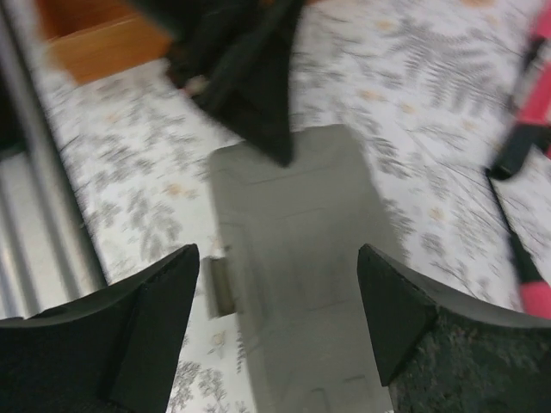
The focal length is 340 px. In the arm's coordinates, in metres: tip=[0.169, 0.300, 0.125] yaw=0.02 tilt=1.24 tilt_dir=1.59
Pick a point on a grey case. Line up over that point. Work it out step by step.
Grey case: pixel (295, 223)
Spot straight below the gripper: (277, 279)
Offset right in the picture ≈ 0.013 m
Offset up in the picture ≈ 0.038 m
Picture right, in the arm's axes = (cos(yaw), sin(yaw)) = (cos(0.02), sin(0.02)) = (1.000, 0.020)
Picture up, in the arm's axes = (-sin(yaw), cos(yaw)) = (-0.020, 1.000)
Move = offset right · picture right + offset up · picture up = 0.013 · (1.000, 0.020) + 0.038 · (-0.020, 1.000) = (0.012, 0.038) m
Target = tip + move = (0.169, 0.300) + (0.012, 0.038) = (0.181, 0.338) m
Distance to move = √(0.012² + 0.038²) = 0.040 m
Lined up already (within 0.02 m)? 0.040 ≥ 0.02, so no
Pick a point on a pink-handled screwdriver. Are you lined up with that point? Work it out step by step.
Pink-handled screwdriver: pixel (535, 288)
Spot straight below the gripper: (277, 279)
Offset right in the picture ≈ 0.192 m
Offset up in the picture ≈ -0.002 m
Picture right, in the arm's axes = (cos(yaw), sin(yaw)) = (cos(0.02), sin(0.02)) = (1.000, 0.020)
Picture up, in the arm's axes = (-sin(yaw), cos(yaw)) = (-0.020, 1.000)
Move = offset right · picture right + offset up · picture up = 0.192 · (1.000, 0.020) + (-0.002) · (-0.020, 1.000) = (0.192, 0.002) m
Target = tip + move = (0.169, 0.300) + (0.192, 0.002) = (0.361, 0.302) m
Distance to move = √(0.192² + 0.002²) = 0.192 m
Lined up (within 0.02 m)? 0.192 ≥ 0.02, so no
